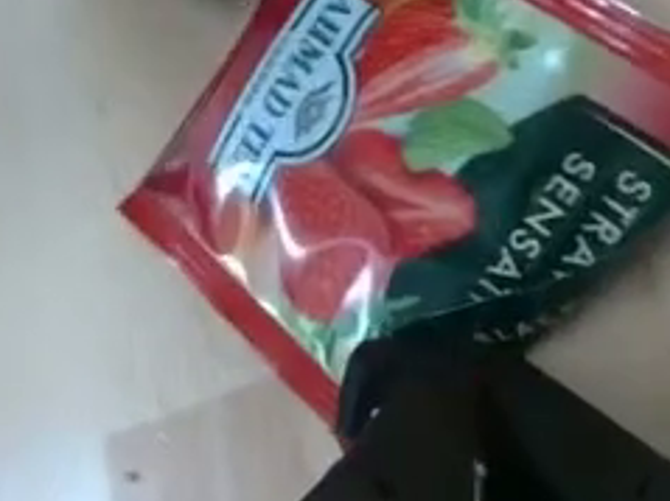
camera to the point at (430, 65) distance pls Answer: roughly 4.4 in
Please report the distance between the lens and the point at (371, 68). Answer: roughly 4.6 in
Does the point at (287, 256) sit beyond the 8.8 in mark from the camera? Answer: no
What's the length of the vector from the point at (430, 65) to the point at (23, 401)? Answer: roughly 3.7 in
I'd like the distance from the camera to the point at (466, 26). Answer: roughly 4.3 in
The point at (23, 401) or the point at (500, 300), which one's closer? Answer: the point at (500, 300)
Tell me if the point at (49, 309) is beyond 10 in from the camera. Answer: no
